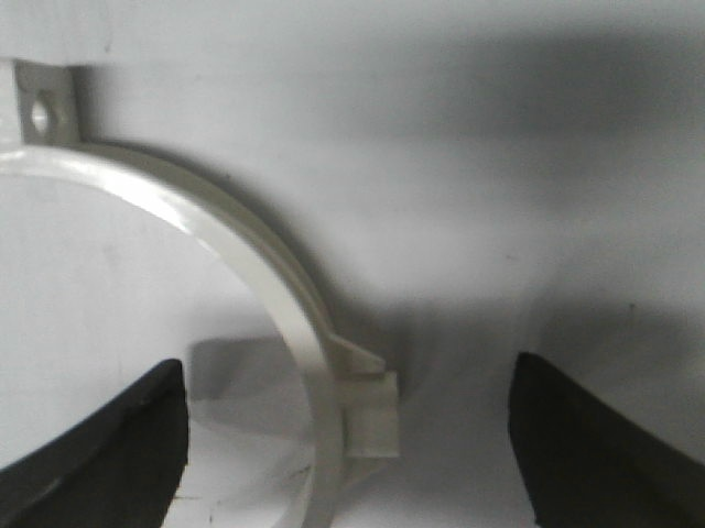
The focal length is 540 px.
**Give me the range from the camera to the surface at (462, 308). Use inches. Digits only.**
5.2

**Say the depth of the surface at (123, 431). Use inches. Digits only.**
3.3

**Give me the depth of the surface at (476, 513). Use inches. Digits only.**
5.6

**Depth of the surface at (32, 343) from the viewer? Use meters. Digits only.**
0.134

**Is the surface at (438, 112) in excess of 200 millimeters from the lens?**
no

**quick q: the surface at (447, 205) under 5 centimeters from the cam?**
no

